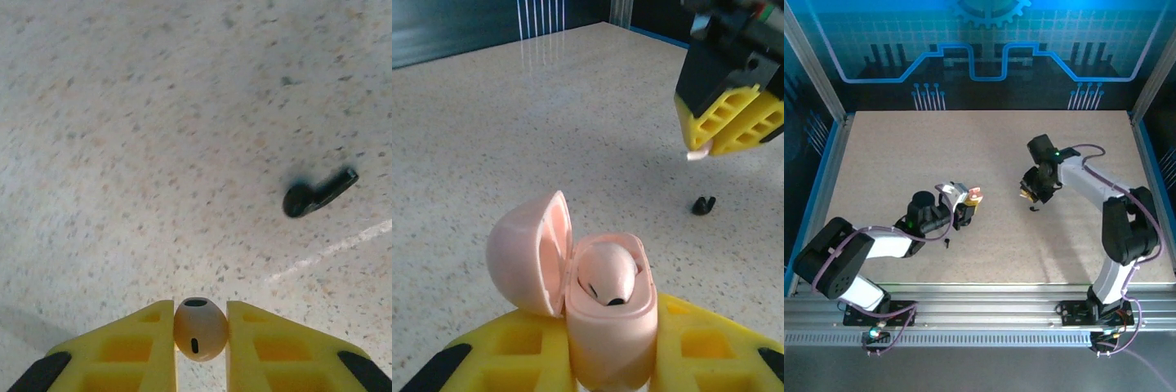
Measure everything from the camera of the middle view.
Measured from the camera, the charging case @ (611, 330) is 6.0 centimeters away.
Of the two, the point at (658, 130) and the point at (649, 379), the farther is the point at (658, 130).
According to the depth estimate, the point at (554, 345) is 6.3 centimeters from the camera.
